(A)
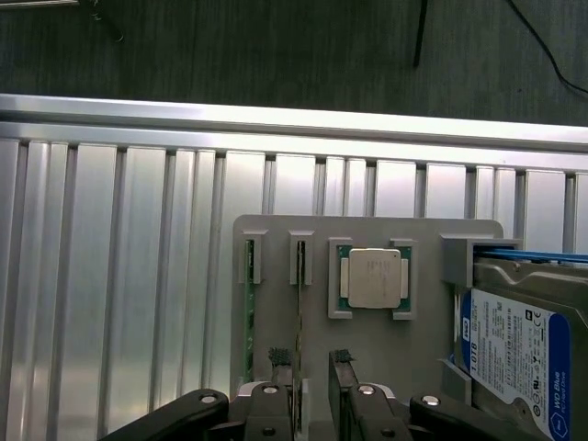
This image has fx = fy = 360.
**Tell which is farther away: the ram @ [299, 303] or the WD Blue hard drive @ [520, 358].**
the ram

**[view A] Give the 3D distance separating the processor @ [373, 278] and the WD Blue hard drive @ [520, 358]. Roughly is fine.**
roughly 0.10 meters

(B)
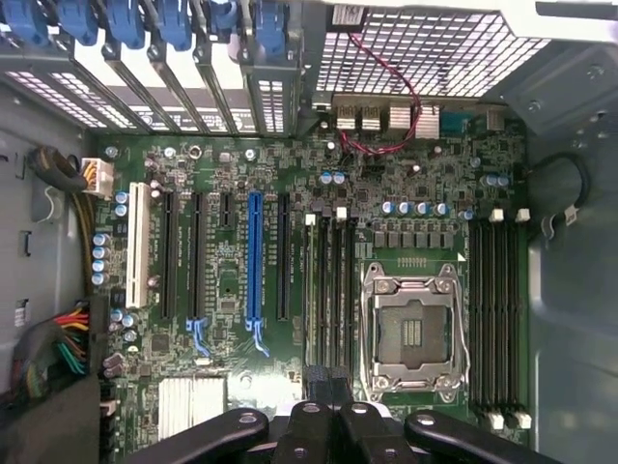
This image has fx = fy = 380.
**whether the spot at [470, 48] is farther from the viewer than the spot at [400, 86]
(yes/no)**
no

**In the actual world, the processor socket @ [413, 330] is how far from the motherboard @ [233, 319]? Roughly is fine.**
roughly 0.13 meters

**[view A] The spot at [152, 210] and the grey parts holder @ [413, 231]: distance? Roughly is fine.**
roughly 0.20 meters

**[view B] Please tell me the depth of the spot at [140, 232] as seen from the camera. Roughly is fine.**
roughly 0.26 meters

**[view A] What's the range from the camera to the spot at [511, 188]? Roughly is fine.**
roughly 0.29 meters

